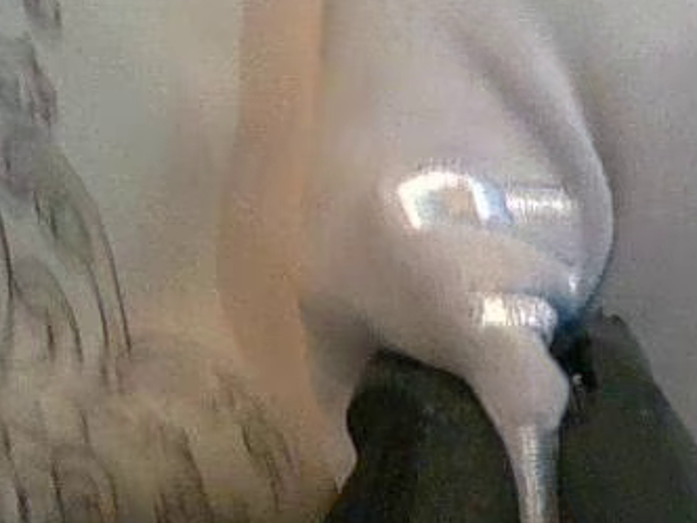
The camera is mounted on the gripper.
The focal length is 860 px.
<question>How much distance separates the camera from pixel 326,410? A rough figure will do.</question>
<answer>about 4 in</answer>
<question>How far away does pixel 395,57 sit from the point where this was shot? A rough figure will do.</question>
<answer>about 4 in</answer>
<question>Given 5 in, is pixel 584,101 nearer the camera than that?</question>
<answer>yes</answer>
